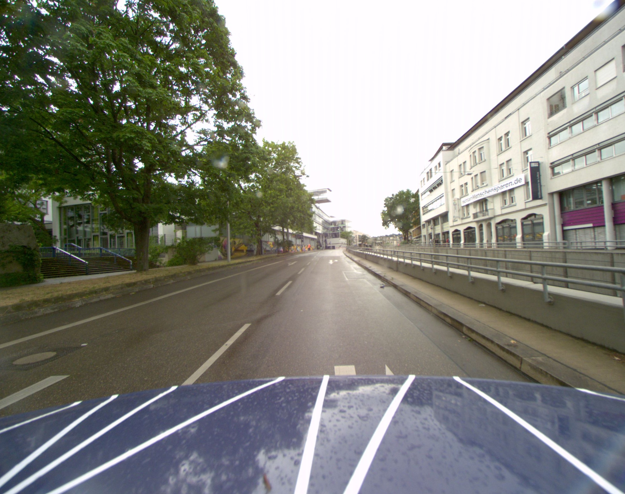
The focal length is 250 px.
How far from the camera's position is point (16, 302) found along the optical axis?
8.07 metres

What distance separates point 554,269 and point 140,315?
684 inches

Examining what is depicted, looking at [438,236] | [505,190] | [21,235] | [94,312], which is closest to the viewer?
[94,312]

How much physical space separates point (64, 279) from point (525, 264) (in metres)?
28.9

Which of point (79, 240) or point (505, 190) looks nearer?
point (505, 190)

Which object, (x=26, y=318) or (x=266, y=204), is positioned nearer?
(x=26, y=318)

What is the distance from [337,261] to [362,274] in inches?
413

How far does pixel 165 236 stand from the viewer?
88.5ft

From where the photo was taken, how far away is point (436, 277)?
24.0 ft

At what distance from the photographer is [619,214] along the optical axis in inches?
742

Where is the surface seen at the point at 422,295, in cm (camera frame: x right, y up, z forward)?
(309, -136, 694)

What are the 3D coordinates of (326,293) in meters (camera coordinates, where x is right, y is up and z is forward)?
(0.51, -1.59, 8.57)

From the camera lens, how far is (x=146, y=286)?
11.5m

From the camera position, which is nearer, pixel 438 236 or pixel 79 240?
pixel 79 240

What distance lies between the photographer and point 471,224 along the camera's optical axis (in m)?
38.1

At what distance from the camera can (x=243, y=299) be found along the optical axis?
8426 millimetres

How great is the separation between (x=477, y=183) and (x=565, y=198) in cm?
1227

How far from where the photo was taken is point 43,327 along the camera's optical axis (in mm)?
6392

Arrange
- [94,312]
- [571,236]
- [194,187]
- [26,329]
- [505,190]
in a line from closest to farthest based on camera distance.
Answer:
[26,329] < [94,312] < [194,187] < [571,236] < [505,190]

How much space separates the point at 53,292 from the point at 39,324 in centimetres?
375

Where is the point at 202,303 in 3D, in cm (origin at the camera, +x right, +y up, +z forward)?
(-348, -180, 834)

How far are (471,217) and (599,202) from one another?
14956 mm

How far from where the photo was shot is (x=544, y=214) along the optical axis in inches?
976
